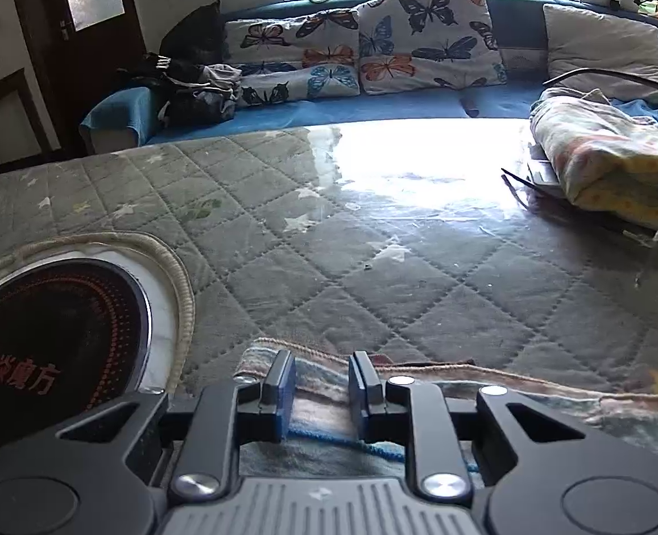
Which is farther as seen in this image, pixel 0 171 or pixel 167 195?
pixel 0 171

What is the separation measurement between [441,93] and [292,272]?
4.696 feet

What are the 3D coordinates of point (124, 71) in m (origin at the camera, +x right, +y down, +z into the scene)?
(-0.816, -0.782, 1.422)

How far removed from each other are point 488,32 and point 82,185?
1.63 meters

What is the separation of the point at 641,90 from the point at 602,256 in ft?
5.34

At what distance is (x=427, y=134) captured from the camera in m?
0.40

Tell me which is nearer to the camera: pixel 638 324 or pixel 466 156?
pixel 638 324

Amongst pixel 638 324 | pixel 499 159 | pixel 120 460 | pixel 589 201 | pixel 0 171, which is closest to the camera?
pixel 120 460

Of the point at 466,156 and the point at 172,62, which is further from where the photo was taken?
the point at 172,62

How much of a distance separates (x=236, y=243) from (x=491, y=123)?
299mm

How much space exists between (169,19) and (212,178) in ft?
6.31

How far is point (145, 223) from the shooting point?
0.34 meters

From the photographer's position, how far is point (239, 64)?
1.59 m

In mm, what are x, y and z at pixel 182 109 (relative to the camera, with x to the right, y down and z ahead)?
(-526, -569, 1387)

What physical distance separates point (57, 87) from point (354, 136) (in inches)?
105.08

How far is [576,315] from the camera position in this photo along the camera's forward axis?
8.10 inches

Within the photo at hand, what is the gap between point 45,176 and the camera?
489 millimetres

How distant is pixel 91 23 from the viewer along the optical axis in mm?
2077

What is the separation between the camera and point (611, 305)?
0.21 meters

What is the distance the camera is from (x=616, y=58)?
1.31 metres

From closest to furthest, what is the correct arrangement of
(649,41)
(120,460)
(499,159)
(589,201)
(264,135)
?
(120,460), (589,201), (499,159), (264,135), (649,41)

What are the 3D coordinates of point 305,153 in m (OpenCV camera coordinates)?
(-0.023, -0.110, 0.398)

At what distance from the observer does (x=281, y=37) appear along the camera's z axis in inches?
61.90
